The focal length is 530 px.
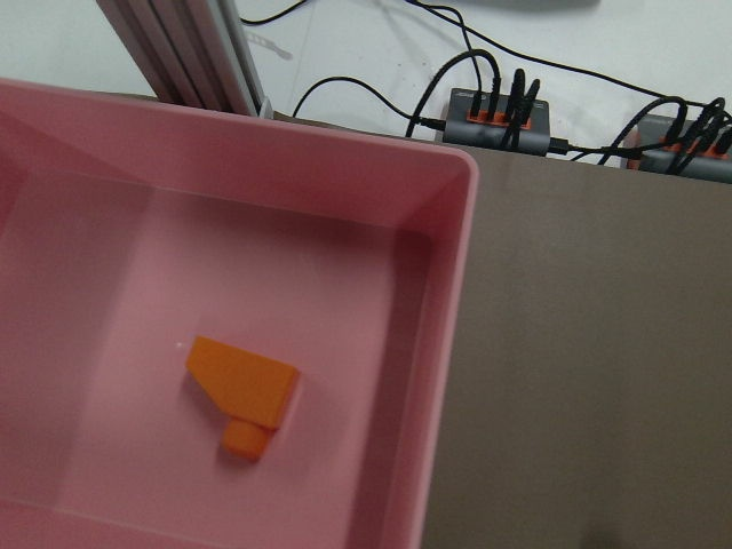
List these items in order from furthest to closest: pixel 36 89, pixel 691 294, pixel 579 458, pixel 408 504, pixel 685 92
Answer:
pixel 685 92
pixel 691 294
pixel 579 458
pixel 36 89
pixel 408 504

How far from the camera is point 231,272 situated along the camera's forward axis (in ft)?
1.187

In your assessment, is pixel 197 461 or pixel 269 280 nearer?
pixel 197 461

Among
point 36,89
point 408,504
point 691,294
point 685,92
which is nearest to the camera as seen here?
point 408,504

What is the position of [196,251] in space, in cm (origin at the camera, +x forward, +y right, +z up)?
(36.7, -11.9, 1.5)

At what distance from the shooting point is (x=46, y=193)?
38.0cm

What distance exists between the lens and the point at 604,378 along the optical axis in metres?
0.339

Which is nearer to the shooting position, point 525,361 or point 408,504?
point 408,504

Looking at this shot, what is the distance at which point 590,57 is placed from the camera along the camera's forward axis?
1.752 ft

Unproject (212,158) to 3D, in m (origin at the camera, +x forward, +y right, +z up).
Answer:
(0.327, -0.096, 0.071)

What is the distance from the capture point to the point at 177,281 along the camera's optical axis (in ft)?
1.182

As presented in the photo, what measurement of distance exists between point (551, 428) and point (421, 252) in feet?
0.460

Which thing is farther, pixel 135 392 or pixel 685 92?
pixel 685 92

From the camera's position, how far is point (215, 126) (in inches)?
11.51

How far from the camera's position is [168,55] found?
0.301 meters

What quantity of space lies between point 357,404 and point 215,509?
0.345 feet

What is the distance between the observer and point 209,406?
1.104 feet

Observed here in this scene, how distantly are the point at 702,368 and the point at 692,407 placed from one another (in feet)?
0.087

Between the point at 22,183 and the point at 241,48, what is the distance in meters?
0.199

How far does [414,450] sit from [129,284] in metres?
0.223

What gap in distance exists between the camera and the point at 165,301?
35.6 centimetres

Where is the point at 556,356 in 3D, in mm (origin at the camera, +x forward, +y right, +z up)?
(344, 123, -54)

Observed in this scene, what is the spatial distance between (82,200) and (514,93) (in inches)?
13.89
